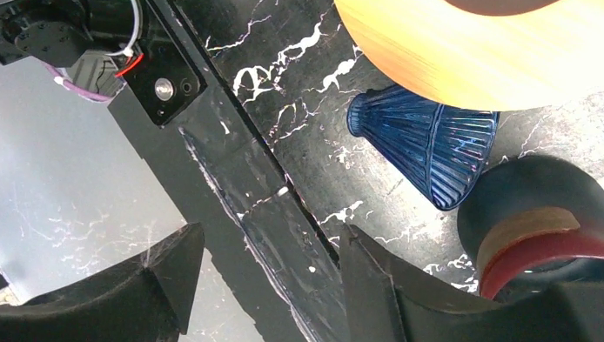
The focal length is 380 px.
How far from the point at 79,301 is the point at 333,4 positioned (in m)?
0.263

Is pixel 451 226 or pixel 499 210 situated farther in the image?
pixel 451 226

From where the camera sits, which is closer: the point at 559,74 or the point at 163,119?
the point at 559,74

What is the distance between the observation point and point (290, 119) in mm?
312

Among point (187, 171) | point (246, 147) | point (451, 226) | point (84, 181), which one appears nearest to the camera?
point (451, 226)

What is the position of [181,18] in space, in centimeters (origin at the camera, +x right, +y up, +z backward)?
(-10.4, 13.1, -32.6)

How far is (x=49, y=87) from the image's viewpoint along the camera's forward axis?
1.337 feet

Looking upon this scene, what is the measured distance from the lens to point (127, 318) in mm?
76

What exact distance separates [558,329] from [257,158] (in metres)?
0.308

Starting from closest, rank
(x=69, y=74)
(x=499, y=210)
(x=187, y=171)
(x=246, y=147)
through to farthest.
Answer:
1. (x=499, y=210)
2. (x=246, y=147)
3. (x=187, y=171)
4. (x=69, y=74)

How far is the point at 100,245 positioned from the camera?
1.452 ft

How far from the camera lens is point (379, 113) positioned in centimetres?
25.5

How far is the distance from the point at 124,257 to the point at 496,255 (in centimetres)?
39.7

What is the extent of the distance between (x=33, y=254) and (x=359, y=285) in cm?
56.3

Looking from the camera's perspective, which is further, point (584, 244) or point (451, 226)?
point (451, 226)

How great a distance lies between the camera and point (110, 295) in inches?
2.94

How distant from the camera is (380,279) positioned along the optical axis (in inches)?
3.42

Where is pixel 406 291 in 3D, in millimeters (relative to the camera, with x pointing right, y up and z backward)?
(22, -25, -79)

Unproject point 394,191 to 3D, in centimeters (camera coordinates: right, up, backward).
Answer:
(7.2, -1.6, -29.5)

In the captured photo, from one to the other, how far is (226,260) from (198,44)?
20.5 centimetres

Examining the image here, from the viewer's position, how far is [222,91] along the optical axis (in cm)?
33.4

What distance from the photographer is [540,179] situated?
8.89 inches

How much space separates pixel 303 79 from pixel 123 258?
305 mm
